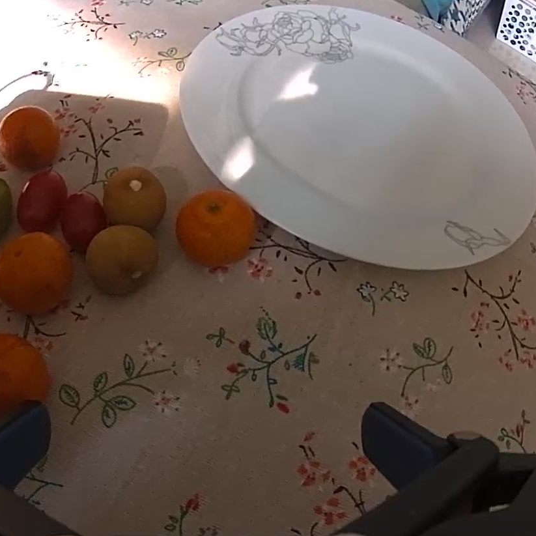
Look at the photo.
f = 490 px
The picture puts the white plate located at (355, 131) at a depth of 9.5 inches.
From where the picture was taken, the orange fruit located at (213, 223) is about 7.4 inches away.
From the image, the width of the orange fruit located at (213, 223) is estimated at 1.2 inches.
